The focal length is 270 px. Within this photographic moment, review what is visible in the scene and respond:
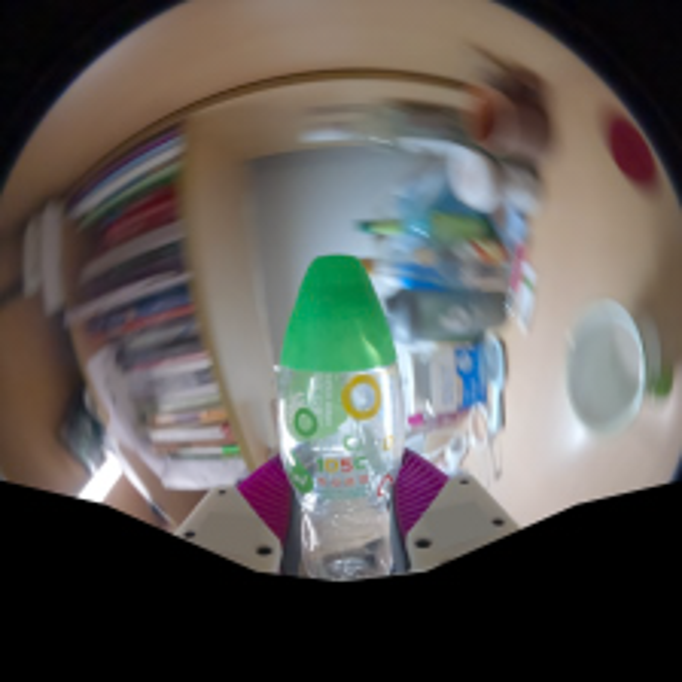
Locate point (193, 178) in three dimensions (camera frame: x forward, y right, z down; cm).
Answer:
(24.7, -18.6, -20.3)

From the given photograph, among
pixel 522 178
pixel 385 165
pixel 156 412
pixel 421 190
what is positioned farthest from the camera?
pixel 385 165

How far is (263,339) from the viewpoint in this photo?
0.552 metres

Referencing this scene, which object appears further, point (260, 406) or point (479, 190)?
point (260, 406)

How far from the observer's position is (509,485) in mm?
355

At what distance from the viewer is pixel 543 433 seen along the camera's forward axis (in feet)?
0.934

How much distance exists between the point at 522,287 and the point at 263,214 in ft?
1.973

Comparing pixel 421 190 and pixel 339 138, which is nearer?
pixel 339 138

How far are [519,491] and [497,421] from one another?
0.145 m

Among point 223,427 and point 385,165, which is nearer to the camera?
point 223,427

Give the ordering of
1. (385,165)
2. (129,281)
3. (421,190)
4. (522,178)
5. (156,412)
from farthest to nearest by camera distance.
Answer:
(385,165) → (156,412) → (421,190) → (129,281) → (522,178)

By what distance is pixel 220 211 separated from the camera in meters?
0.339

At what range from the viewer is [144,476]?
490 mm

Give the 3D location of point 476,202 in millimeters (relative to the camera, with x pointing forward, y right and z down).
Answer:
(277, 174, -177)

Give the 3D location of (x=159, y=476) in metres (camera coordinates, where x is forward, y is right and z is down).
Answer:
(0.441, -0.419, 0.316)

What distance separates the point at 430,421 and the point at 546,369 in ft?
0.995

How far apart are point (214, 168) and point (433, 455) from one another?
806mm

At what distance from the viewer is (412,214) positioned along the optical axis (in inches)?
15.38

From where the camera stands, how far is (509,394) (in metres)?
0.390

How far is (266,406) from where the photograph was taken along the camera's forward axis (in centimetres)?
51.2

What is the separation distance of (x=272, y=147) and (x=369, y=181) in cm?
28.6

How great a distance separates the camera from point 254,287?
514 mm

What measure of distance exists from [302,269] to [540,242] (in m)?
0.542
